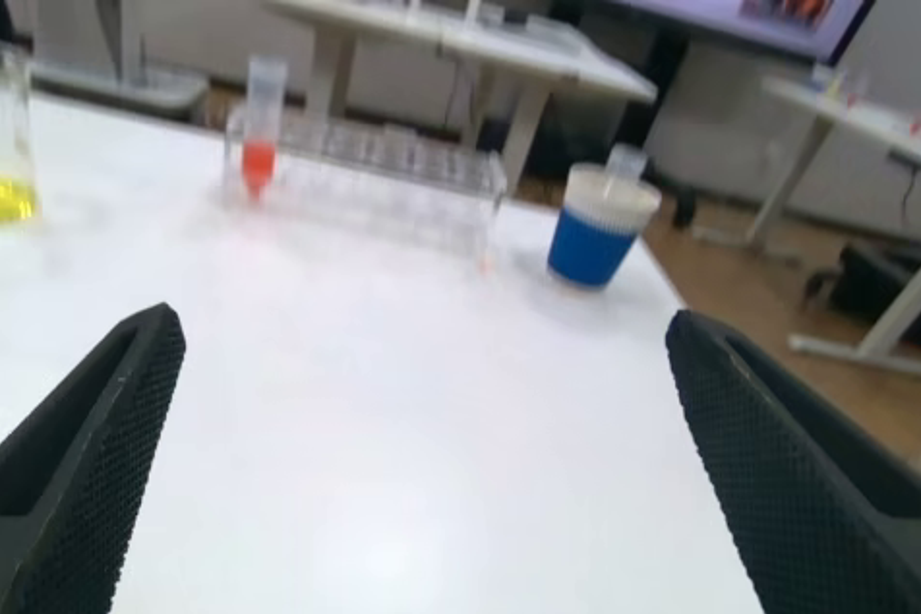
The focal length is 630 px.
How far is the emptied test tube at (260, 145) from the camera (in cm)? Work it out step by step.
True size ≈ 11.4 cm
Edges: (256, 198), (268, 59)
Size in pixels = √((268 - 256)² + (198 - 59)²) = 140 px
Depth = focal length × true size / size in pixels = 630 × 11.4 / 140 = 51.3 cm
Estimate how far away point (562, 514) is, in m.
0.340
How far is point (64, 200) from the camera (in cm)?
50.4
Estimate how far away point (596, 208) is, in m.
0.511
